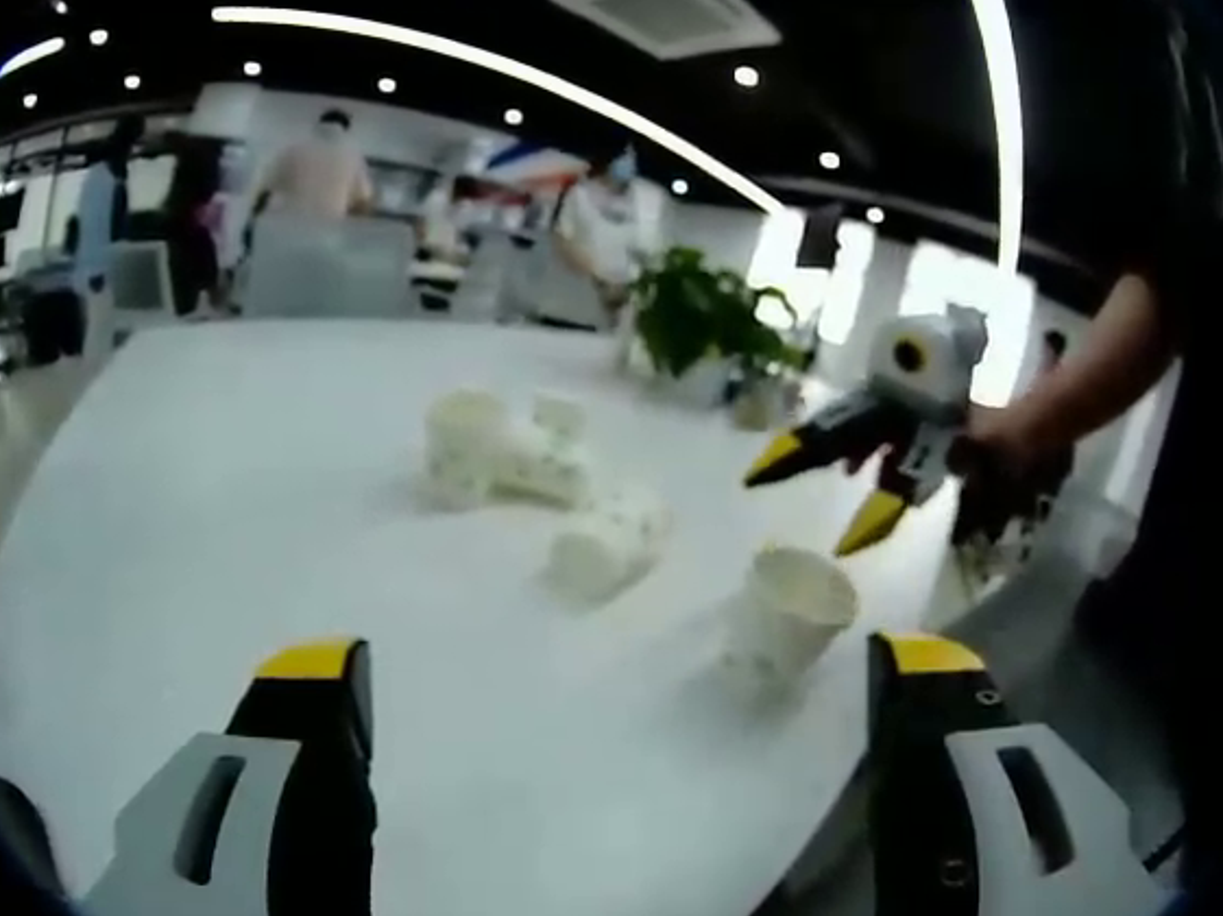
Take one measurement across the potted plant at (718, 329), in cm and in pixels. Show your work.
Physical size ≈ 30.7 cm
Edge pixels: (675, 246), (746, 382)
Size in pixels = √((746 − 675)² + (382 − 246)²) = 153 px
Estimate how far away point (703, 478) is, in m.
0.58
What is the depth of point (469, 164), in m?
4.39
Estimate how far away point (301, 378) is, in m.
0.57
